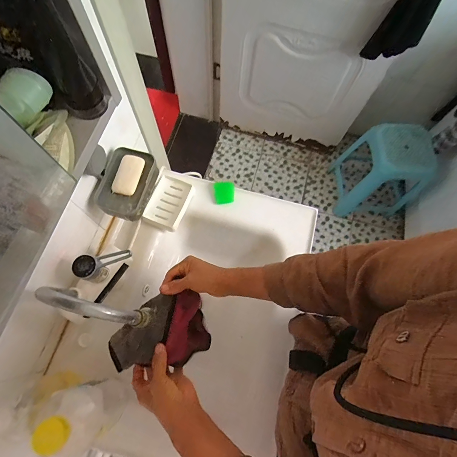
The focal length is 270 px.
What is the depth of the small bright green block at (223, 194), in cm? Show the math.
Edge pixels: (223, 181), (223, 204)
True span: about 5.7 cm
Apparent span = 204 - 181 = 23 px
Distance from the camera = focal length * true span / apparent span = 270 * 5.7 / 23 = 66.9 cm
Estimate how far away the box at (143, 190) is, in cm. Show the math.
Edge pixels: (142, 151), (112, 216)
True span: about 14.4 cm
Apparent span = sqrt((142 - 112)^2 + (216 - 151)^2) = 72 px
Distance from the camera = focal length * true span / apparent span = 270 * 14.4 / 72 = 54.0 cm
